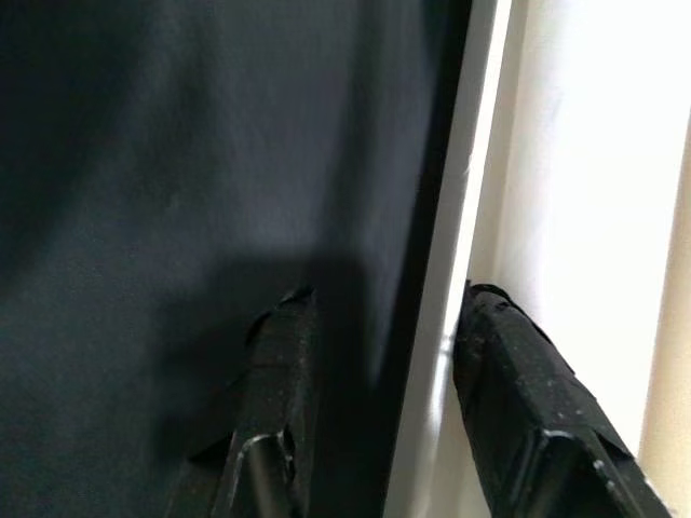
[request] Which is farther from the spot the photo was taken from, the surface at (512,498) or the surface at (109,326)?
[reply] The surface at (109,326)
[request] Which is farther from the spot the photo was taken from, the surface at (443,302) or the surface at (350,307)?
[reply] The surface at (350,307)
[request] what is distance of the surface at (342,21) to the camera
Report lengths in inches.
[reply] 5.5 in
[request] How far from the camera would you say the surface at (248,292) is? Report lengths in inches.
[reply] 4.8 in
